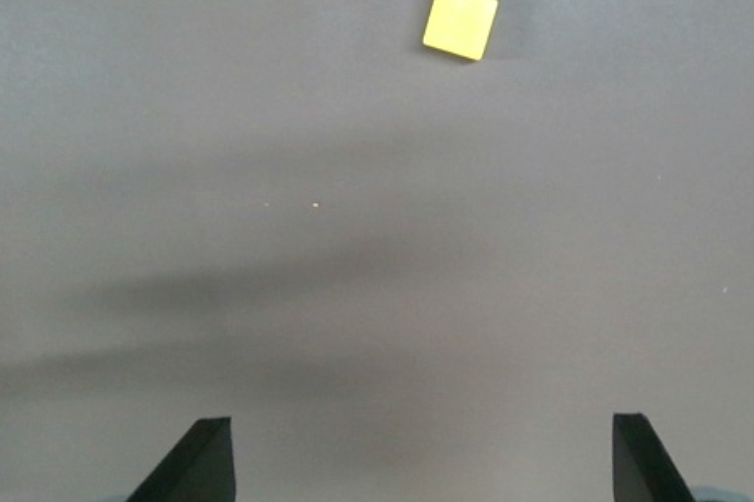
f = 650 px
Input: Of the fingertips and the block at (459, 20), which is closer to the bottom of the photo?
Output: the fingertips
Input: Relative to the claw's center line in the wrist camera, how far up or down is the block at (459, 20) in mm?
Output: 155 mm up
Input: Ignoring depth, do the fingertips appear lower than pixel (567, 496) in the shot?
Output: no
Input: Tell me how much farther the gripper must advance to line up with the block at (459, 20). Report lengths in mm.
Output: 369 mm
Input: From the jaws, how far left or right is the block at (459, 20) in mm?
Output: 9 mm right
